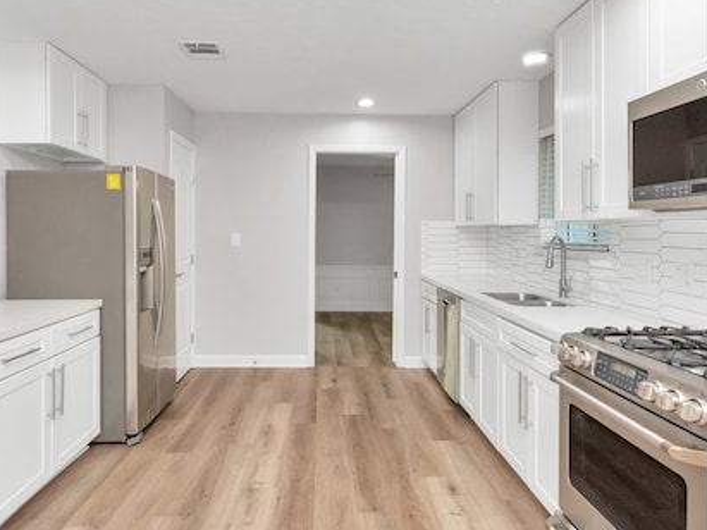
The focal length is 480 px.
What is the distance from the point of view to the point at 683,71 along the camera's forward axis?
5.53 ft

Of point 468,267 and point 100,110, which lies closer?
point 100,110

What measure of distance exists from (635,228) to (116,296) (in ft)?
9.53

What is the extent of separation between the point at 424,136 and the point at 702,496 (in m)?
3.70

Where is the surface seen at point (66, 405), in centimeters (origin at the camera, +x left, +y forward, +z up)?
(149, 243, -72)

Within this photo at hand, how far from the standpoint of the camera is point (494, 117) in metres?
3.58

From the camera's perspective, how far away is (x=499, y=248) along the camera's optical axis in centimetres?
428

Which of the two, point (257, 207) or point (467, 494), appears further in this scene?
point (257, 207)

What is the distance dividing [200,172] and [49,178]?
1677 millimetres

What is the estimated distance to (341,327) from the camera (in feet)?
21.3

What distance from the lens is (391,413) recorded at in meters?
3.49

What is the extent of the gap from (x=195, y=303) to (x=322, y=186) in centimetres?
372

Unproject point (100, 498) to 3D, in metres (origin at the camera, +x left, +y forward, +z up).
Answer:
(1.24, 2.32, -1.13)

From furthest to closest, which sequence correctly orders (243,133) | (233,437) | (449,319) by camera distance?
(243,133), (449,319), (233,437)

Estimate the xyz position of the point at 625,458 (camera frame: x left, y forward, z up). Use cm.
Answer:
(-82, 155, -58)

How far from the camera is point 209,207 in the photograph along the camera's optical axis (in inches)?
170

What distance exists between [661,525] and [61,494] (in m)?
2.50

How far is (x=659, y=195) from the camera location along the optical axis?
171 centimetres

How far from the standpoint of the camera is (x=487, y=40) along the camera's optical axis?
272 centimetres

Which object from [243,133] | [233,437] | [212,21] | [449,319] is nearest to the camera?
[212,21]

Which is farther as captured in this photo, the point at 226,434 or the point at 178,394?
the point at 178,394

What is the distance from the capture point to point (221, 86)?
138 inches

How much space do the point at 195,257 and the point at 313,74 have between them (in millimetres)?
2019
